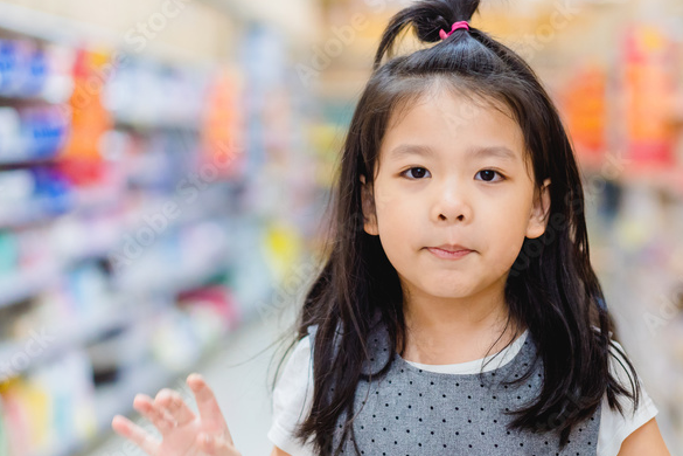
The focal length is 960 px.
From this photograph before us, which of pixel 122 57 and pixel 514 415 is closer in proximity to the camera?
pixel 514 415

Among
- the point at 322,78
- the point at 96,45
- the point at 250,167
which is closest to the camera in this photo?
the point at 96,45

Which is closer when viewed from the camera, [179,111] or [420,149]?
[420,149]

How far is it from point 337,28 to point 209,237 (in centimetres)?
548

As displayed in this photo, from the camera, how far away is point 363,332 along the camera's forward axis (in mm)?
1300

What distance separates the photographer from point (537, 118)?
3.98ft

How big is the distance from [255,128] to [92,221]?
3.69 meters

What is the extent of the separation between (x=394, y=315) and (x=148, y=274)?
4.78 m

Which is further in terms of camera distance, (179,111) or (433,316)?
(179,111)

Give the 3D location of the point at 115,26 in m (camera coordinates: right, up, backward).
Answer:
(-1.21, 1.08, -5.32)

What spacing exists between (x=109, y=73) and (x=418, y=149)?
13.6 feet

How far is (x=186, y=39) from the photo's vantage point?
7.03 m

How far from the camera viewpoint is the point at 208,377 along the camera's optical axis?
671cm

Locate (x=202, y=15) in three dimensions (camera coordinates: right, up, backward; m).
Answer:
(-1.06, 1.63, -7.52)

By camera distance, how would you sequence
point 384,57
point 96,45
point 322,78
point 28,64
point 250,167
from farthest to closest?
point 322,78 → point 250,167 → point 96,45 → point 28,64 → point 384,57

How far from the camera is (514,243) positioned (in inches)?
45.9

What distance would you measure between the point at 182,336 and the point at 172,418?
5.49 meters

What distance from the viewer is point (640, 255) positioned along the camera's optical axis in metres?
6.44

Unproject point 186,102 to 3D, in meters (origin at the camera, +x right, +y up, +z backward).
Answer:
(-1.05, 0.86, -6.68)

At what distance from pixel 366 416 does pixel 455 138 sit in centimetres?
38

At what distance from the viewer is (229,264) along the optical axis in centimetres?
848

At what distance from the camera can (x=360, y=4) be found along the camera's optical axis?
12.5 m

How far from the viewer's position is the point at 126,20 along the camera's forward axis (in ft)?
18.1
